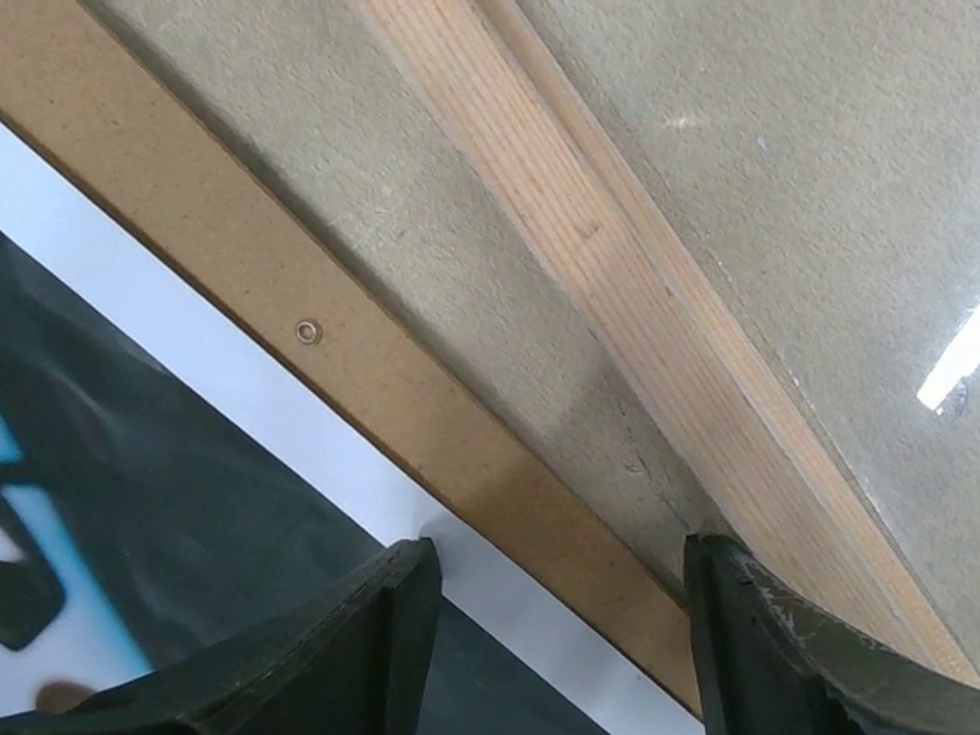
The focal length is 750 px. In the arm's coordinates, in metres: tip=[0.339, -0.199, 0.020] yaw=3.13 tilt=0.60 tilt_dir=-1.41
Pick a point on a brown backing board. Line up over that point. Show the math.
Brown backing board: pixel (28, 53)
Spot straight below the gripper: (566, 549)
Error right in the image: about -0.094 m
Error up in the image: about 0.092 m
Image right, in the arm's axes = (cos(yaw), sin(yaw)) = (cos(3.13), sin(3.13)) = (-1.000, 0.012)
Image up, in the arm's axes = (-sin(yaw), cos(yaw)) = (-0.012, -1.000)
Move = error right * image right + error up * image up = -0.094 * (-1.000, 0.012) + 0.092 * (-0.012, -1.000) = (0.093, -0.093) m
Goal = tip + move = (0.339, -0.199) + (0.093, -0.093) = (0.432, -0.292) m
Length of the move = sqrt(0.093^2 + (-0.093)^2) = 0.132 m
Lined up to begin with (within 0.02 m)? 0.132 >= 0.02, so no
